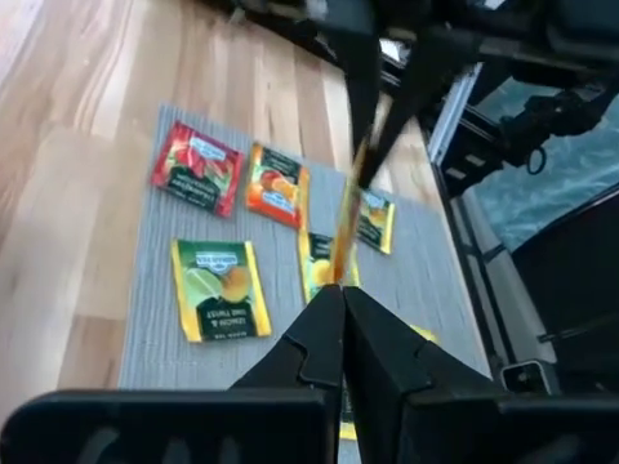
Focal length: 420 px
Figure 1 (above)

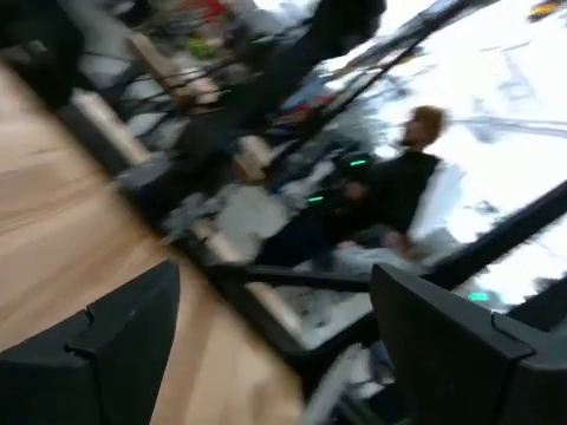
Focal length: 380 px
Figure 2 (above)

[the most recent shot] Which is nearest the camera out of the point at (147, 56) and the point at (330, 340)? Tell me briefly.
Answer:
The point at (330, 340) is nearer.
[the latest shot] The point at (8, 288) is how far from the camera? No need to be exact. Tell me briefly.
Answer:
28 centimetres, roughly.
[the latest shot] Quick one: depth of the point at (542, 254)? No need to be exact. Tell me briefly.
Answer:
346 centimetres, roughly.
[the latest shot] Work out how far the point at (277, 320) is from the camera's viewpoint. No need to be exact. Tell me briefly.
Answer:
That's 64 centimetres.
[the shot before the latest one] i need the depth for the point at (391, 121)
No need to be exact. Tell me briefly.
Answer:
21 centimetres.
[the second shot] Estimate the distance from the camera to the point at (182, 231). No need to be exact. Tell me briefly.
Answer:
About 56 centimetres from the camera.
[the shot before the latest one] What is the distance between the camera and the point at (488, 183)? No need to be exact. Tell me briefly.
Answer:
I'd say 267 centimetres.
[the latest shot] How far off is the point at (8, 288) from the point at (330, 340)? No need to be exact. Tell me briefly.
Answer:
I'd say 46 centimetres.
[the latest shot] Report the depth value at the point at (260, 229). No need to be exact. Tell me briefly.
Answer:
347 centimetres, roughly.
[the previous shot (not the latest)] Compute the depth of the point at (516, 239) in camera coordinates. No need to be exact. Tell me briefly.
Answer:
Around 242 centimetres.
